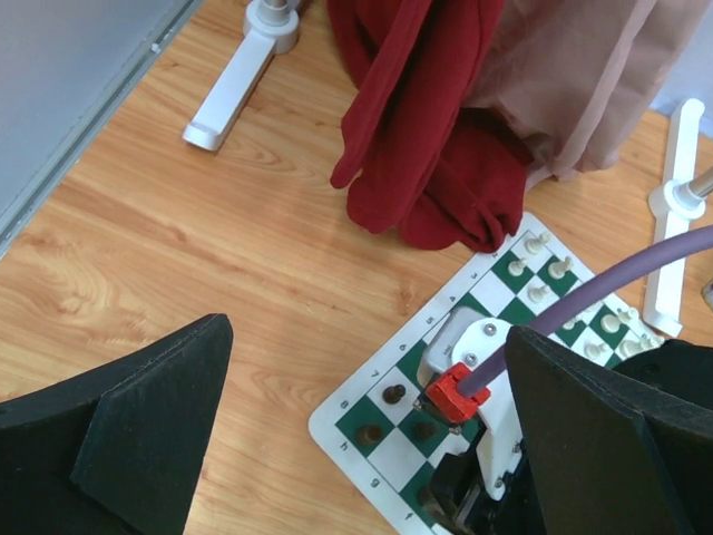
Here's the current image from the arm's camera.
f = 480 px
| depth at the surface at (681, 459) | 2.5 inches |
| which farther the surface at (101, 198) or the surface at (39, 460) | the surface at (101, 198) |
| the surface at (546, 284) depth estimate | 18.8 inches |
